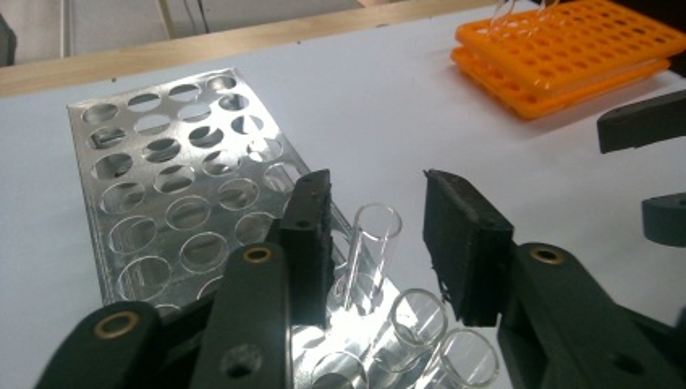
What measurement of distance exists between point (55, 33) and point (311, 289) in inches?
89.09

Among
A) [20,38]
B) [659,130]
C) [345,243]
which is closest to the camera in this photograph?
[345,243]

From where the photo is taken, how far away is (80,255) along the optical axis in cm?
21.8

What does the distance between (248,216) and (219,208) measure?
0.014 metres

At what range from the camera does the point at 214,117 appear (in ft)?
0.657

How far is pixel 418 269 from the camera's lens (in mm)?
228

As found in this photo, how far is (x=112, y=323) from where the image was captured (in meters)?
0.057

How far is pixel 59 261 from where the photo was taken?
21.4cm

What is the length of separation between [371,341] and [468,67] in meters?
0.328

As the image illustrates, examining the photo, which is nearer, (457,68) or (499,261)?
(499,261)

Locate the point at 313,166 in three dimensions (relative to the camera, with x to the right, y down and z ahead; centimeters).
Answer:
(-2.3, -2.2, 28.3)

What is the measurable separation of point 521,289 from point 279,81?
333mm

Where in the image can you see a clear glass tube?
(368, 256)

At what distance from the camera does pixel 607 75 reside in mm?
339

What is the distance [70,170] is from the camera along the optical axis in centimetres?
26.2

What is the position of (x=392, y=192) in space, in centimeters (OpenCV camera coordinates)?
(4.0, -0.1, 27.1)

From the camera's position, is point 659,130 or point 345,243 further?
point 659,130

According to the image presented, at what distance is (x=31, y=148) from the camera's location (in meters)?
0.274
